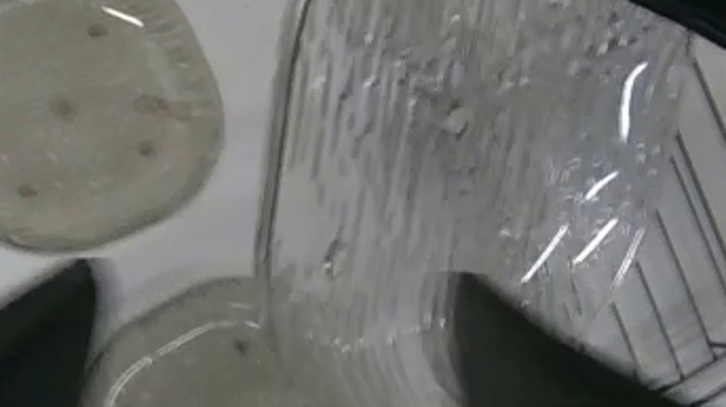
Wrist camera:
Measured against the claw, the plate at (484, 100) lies right.
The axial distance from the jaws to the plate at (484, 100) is 6.2 centimetres.
